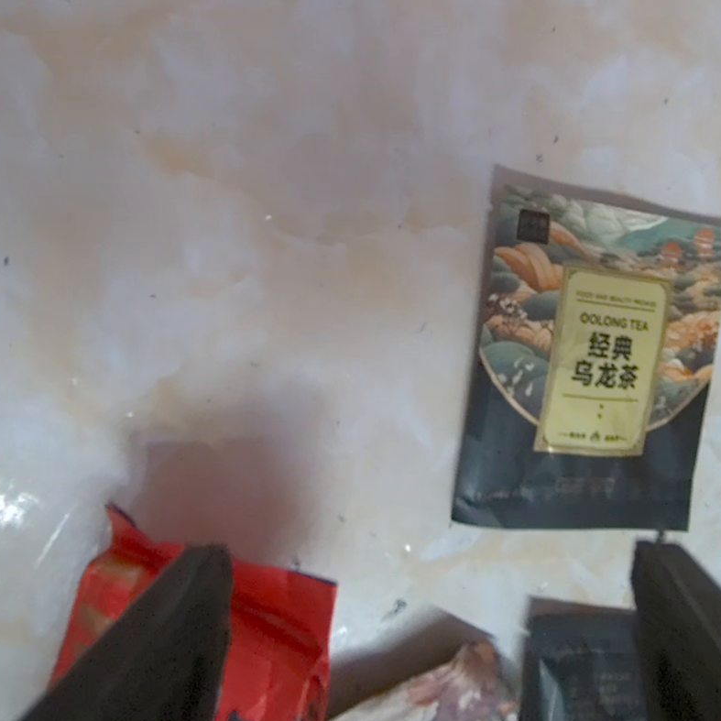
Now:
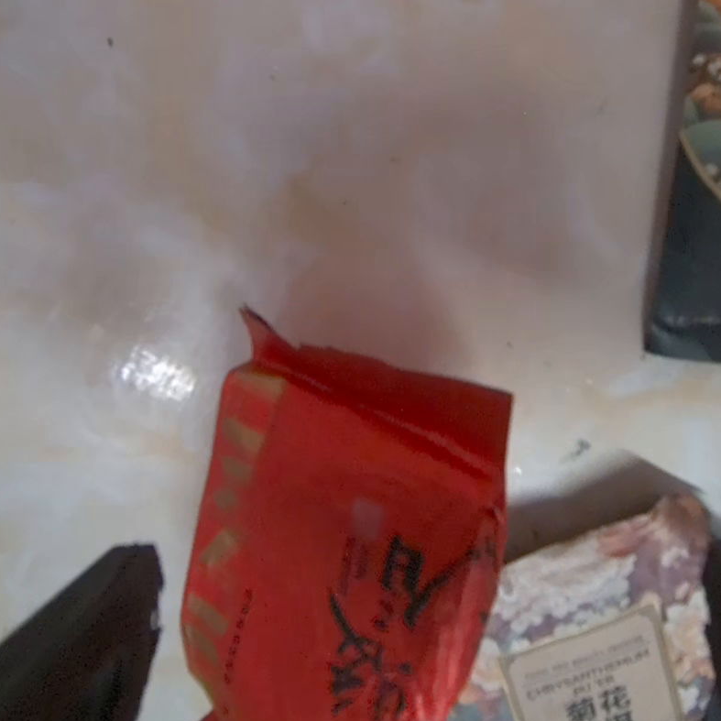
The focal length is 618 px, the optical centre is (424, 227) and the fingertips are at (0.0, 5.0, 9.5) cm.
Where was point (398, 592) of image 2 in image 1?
out of view
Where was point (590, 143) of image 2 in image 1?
[413, 354]
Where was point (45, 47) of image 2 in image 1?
out of view
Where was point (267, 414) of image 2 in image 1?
[124, 602]
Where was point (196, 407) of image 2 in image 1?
[50, 591]
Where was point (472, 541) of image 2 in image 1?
[298, 709]
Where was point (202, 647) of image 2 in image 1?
out of view
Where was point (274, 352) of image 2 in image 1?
[133, 543]
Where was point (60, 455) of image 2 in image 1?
out of view
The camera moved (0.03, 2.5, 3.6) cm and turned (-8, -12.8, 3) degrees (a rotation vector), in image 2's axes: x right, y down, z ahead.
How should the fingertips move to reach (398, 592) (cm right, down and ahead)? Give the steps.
Same point in image 1: out of view, so can't triangulate
Estimated depth: about 9.6 cm
Right of the camera: about -0.4 cm
Down from the camera: about 5.3 cm
Offset = (right, down, depth) - fingertips = (-0.4, 5.3, 9.6) - (0.0, 5.0, 9.5) = (-0.4, 0.3, 0.1) cm
Between the fingers? yes
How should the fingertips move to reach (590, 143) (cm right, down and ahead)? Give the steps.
Same point in image 1: (413, 354)
Lens distortion: small, but non-square pixels can throw off triangulation
Estimated depth: about 13.1 cm
Right of the camera = (x - centre x) * depth / focal length = (590 - 424) * 13.1 / 618 = 3.5 cm
Down from the camera = (y - centre y) * depth / focal length = (143 - 227) * 13.1 / 618 = -1.8 cm
Offset = (right, down, depth) - fingertips = (3.5, -1.8, 13.1) - (0.0, 5.0, 9.5) = (3.5, -6.8, 3.6) cm
Between the fingers? no
